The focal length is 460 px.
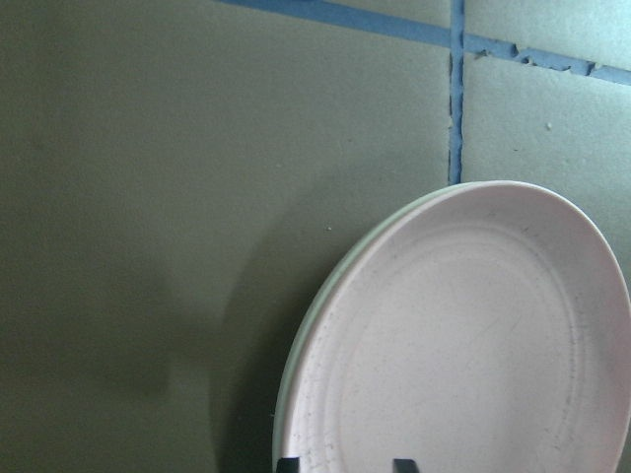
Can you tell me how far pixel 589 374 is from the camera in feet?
0.924

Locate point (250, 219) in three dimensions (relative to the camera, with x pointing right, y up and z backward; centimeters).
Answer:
(-2.8, 0.9, -20.0)

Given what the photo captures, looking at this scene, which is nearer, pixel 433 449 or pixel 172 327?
pixel 172 327

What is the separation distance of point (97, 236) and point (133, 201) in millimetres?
19

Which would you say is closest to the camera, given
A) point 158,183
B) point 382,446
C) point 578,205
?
point 158,183

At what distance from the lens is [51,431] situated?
0.552 feet

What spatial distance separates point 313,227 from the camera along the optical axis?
8.44 inches

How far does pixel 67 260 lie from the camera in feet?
0.552

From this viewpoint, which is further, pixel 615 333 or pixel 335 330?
pixel 615 333

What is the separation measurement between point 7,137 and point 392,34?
175mm

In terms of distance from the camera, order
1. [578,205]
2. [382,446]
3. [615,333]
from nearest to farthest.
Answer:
[382,446] < [615,333] < [578,205]

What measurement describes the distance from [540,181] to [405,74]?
0.390ft

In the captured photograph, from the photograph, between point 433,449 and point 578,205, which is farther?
point 578,205

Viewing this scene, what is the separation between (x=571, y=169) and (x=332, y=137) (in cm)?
18.1

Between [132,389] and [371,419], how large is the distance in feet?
0.358

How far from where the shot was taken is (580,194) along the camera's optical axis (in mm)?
307

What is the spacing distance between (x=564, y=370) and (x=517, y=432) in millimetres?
49

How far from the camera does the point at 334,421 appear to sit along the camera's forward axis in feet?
0.681

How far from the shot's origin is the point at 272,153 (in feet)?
0.667

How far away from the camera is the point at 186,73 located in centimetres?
18.4

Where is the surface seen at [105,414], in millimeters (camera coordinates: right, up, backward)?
(-81, -68, -177)

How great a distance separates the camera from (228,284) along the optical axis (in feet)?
0.646

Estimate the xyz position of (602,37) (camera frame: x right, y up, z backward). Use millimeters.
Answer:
(195, 137, -310)
